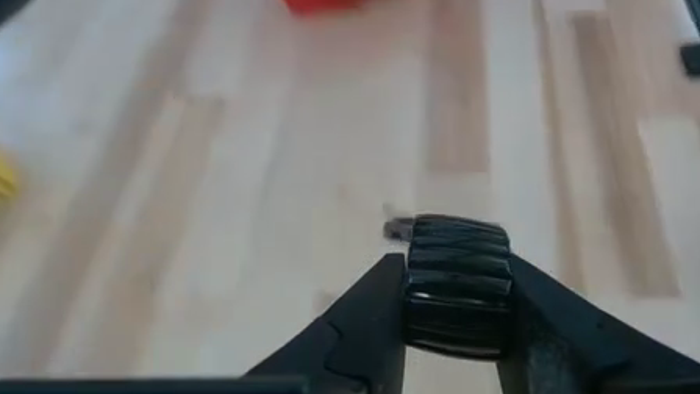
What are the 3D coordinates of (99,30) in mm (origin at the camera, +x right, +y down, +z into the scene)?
(-205, -137, 434)

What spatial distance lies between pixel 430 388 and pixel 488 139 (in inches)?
5.75

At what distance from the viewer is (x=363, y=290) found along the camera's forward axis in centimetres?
8.5

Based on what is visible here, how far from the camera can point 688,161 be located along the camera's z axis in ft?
0.854

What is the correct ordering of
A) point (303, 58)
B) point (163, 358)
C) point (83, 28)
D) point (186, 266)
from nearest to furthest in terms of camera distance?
point (163, 358), point (186, 266), point (303, 58), point (83, 28)

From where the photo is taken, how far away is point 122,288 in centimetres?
29.1

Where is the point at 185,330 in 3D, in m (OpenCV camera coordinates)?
(-0.083, 0.068, 0.270)

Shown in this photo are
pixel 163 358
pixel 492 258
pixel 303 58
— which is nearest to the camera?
pixel 492 258

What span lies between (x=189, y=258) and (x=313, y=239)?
0.070 m

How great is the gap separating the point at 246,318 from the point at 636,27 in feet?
1.016

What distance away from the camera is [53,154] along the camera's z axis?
14.26 inches

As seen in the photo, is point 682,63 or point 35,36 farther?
point 35,36

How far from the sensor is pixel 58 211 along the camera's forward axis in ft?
1.090

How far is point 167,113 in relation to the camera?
1.190 ft

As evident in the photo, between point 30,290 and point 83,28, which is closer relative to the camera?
point 30,290

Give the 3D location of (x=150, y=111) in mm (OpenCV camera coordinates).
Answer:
(-138, -60, 367)

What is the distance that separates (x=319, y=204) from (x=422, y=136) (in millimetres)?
75

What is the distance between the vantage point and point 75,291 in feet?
0.972

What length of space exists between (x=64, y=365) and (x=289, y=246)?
0.412 feet

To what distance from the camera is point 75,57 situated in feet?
1.379

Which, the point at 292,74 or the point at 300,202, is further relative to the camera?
the point at 292,74

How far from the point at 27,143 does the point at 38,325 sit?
0.484ft

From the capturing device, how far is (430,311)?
0.088 meters
